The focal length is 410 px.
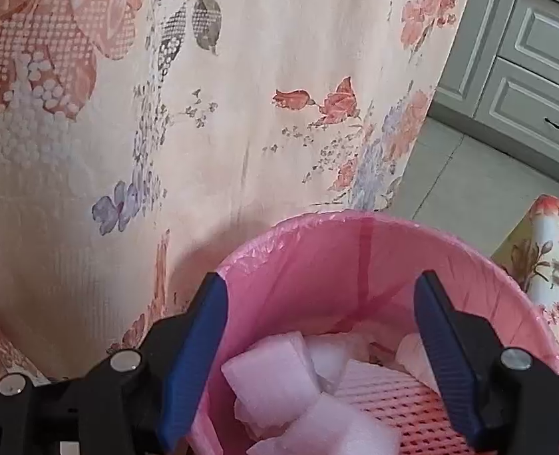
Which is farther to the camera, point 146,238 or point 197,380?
point 146,238

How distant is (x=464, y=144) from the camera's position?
1.690 metres

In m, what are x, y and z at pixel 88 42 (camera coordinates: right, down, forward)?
(-0.055, -0.049, 0.098)

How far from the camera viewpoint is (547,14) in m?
1.187

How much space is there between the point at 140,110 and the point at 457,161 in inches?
65.38

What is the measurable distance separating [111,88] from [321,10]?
18.0 centimetres

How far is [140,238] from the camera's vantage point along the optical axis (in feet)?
0.535

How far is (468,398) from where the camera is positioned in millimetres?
71

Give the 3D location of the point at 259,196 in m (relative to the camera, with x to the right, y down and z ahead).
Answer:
(-0.016, -0.024, 0.318)

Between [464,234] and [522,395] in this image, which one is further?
[464,234]

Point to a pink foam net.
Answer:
(390, 415)

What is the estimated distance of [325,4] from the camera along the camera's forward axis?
0.240m

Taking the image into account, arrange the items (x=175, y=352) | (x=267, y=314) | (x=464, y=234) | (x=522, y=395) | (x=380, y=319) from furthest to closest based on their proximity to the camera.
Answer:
(x=464, y=234)
(x=380, y=319)
(x=267, y=314)
(x=175, y=352)
(x=522, y=395)

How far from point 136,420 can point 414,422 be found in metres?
0.241

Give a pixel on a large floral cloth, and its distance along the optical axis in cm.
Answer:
[111, 8], 9.8 cm

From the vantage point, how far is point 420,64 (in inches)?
19.66

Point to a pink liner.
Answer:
(324, 248)

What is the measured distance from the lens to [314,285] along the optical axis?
33.5 cm

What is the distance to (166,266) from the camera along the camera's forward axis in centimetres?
23.9

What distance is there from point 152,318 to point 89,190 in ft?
0.292
